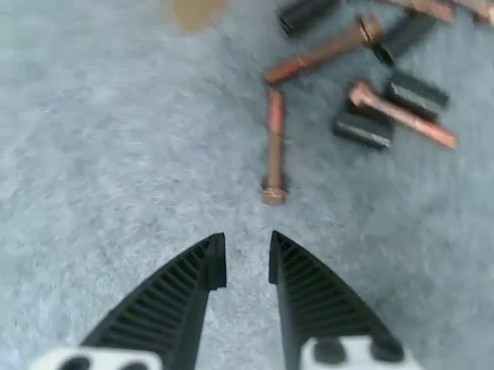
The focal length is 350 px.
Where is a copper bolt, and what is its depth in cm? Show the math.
Pixel: (363, 95)
Edges: (352, 89), (457, 142)
Size in the image = sqrt((457 - 352)**2 + (142 - 89)**2) = 118 px
True size ~ 7.4 cm
Distance from the camera = focal length * true size / size in the image = 350 * 7.4 / 118 = 21.9 cm
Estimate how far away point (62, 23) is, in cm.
24.8
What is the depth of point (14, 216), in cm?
25.9
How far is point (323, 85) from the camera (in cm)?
23.0
